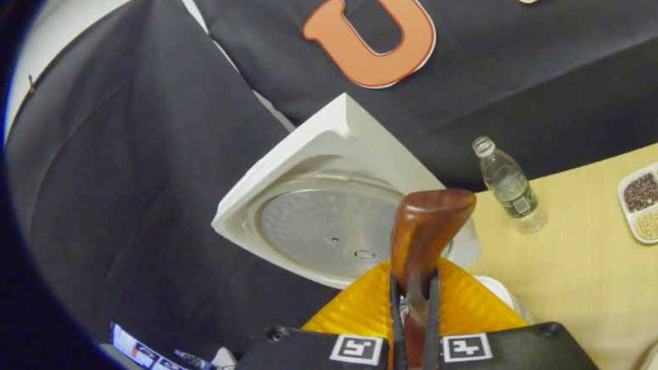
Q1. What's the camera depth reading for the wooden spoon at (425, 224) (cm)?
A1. 9

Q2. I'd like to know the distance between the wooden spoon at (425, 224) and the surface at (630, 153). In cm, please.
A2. 54

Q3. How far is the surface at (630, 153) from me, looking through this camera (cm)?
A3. 27

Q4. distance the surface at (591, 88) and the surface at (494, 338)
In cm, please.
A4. 56

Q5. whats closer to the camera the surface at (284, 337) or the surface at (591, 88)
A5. surface at (284, 337)

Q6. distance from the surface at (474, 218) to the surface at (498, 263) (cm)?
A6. 16

